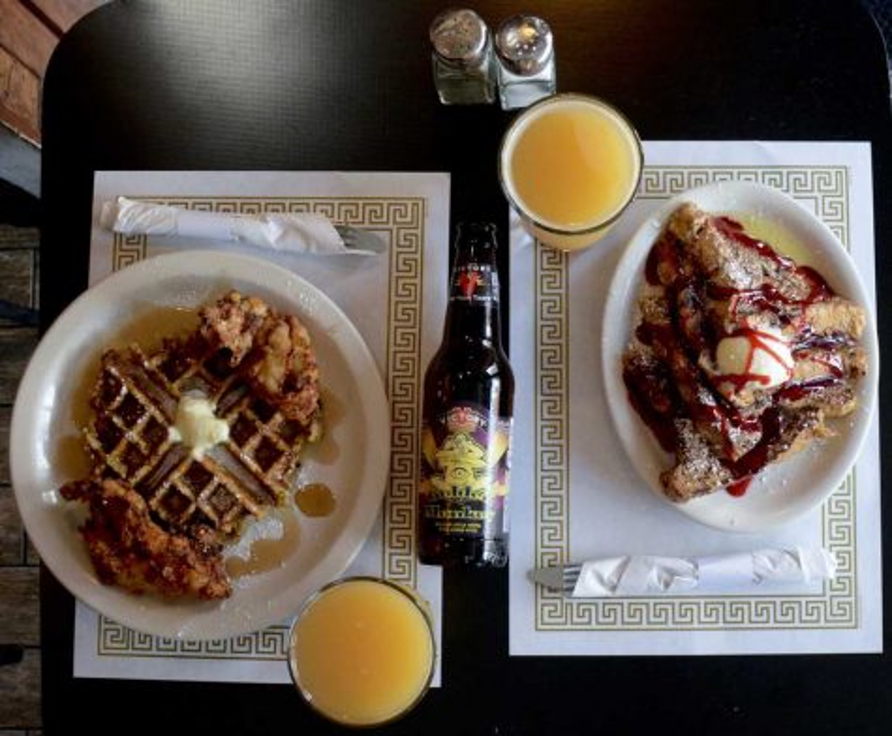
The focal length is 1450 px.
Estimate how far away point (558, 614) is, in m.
1.009
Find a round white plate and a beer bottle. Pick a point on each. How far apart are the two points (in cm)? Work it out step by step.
Round white plate: at (325, 462), depth ≈ 101.4 cm
Beer bottle: at (468, 415), depth ≈ 95.6 cm
Gap across the image ≈ 10.5 cm
Depth gap = 101.4 - 95.6 = 5.8 cm
Straight-line distance = √(gap across the image² + depth gap²) = √(10.5² + 5.8²) = 12.0 cm
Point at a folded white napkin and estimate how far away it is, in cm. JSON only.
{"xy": [228, 228], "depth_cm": 101.5}
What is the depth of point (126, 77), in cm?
103.4
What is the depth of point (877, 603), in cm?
101.0
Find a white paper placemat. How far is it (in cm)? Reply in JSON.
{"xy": [609, 487], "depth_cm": 101.7}
